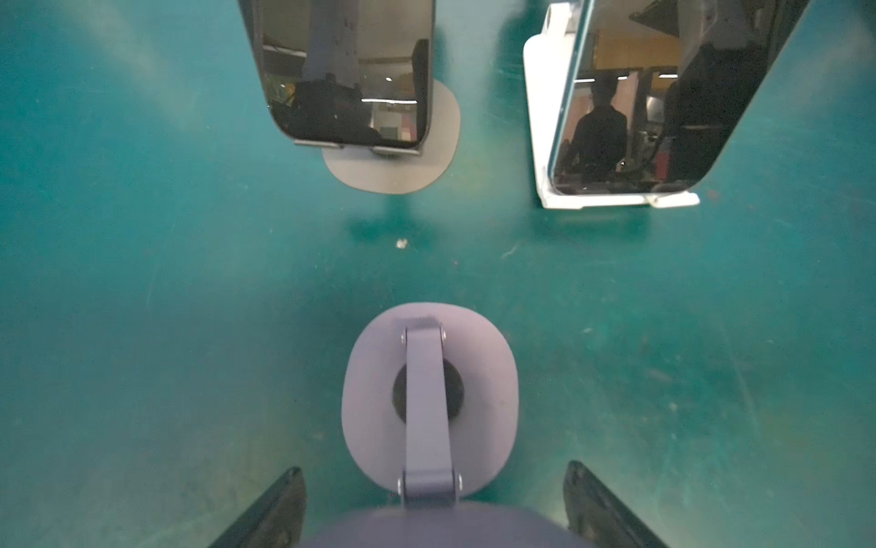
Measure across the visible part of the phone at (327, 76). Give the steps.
Actual size ≈ 6.2 cm
Edge pixels: (259, 76), (432, 76)
Size in the image = 432 - 259 = 173 px
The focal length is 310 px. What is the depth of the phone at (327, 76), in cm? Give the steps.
Distance = focal length · actual size / size in the image = 310 · 6.2 / 173 = 11.1 cm
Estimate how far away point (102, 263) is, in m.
0.173
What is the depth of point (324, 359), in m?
0.151
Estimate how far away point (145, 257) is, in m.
0.172
